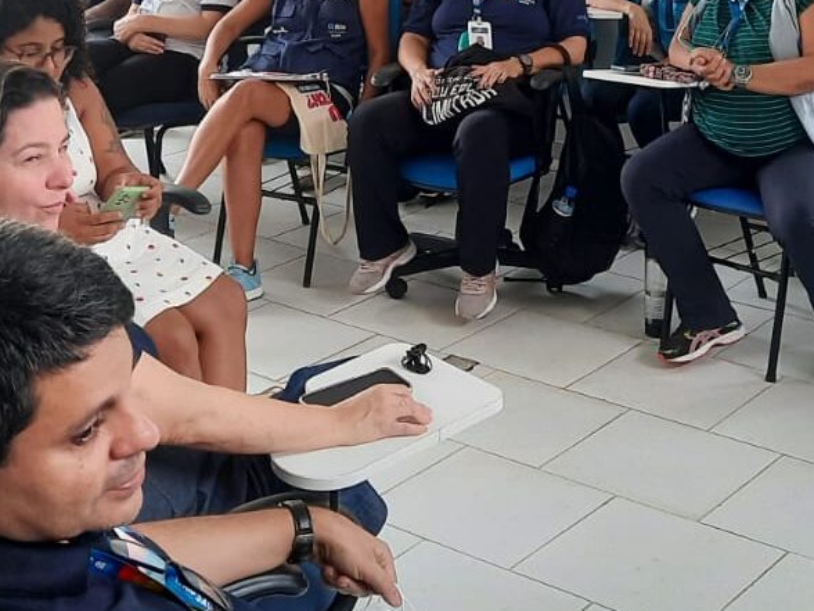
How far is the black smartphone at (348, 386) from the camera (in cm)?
215.8
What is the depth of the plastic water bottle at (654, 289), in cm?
461.7
